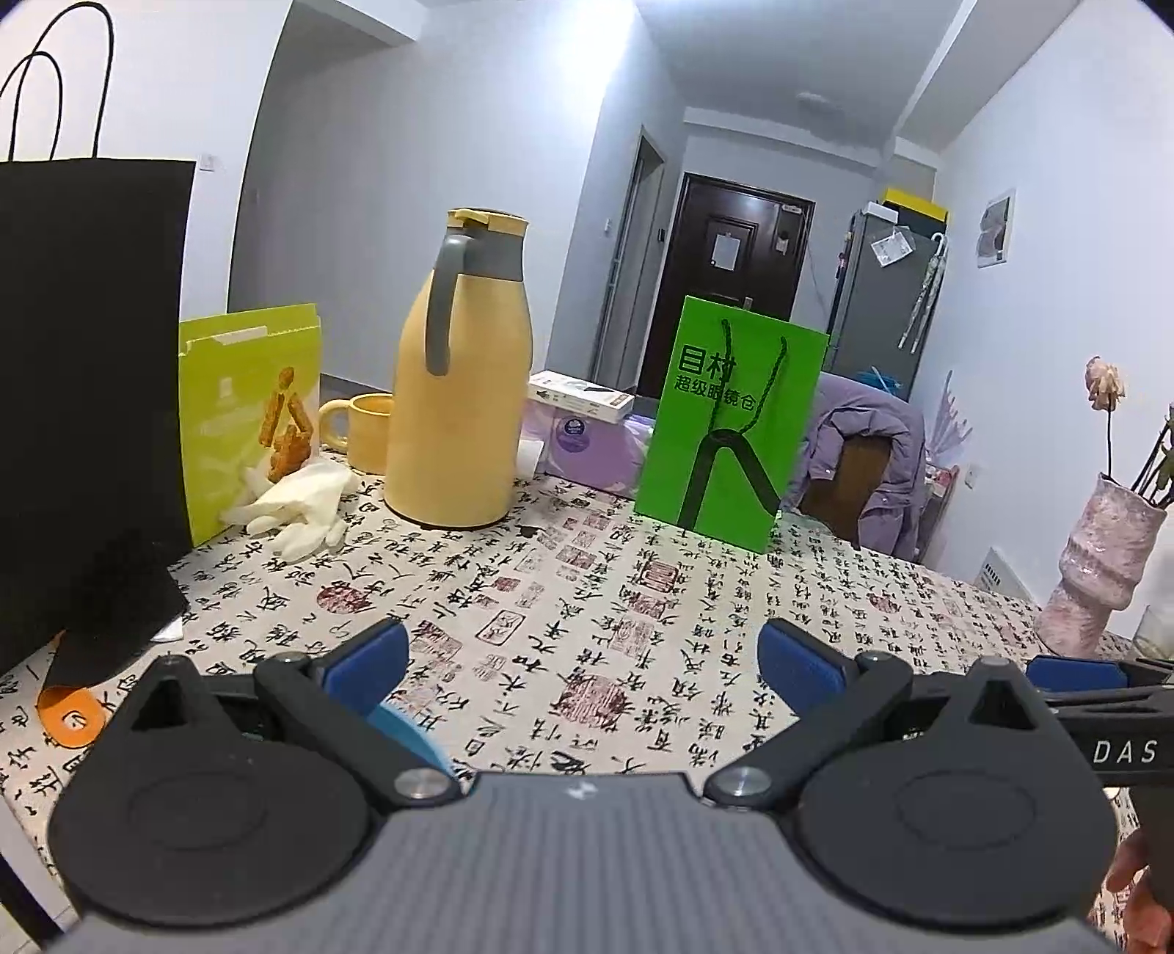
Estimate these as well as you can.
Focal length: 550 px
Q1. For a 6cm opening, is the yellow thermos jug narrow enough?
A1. no

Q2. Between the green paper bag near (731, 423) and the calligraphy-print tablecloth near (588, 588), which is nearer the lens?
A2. In the comparison between the calligraphy-print tablecloth and the green paper bag near (731, 423), the closer to the camera is the calligraphy-print tablecloth.

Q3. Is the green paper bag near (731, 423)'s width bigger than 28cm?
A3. no

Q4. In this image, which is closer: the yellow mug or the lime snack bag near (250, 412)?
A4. The nearer to the camera, of the yellow mug and the lime snack bag near (250, 412), is the lime snack bag.

